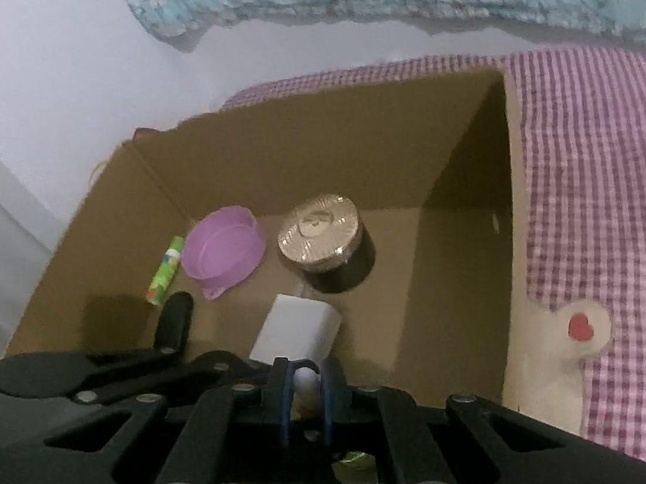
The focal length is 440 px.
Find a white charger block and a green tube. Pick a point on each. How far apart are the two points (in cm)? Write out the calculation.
White charger block: at (297, 330), depth ≈ 25.6 cm
Green tube: at (165, 271), depth ≈ 36.3 cm
Offset in the image plane ≈ 12.0 cm
Depth offset = 36.3 - 25.6 = 10.7 cm
Total distance = √(offset in the image plane² + depth offset²) = √(12.0² + 10.7²) = 16.1 cm
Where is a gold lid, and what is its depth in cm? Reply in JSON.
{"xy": [322, 239], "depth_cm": 26.8}
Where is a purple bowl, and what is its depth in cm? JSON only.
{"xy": [225, 254], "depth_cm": 34.6}
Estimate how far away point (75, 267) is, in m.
0.295
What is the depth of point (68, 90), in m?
0.780
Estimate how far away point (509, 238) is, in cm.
25.8
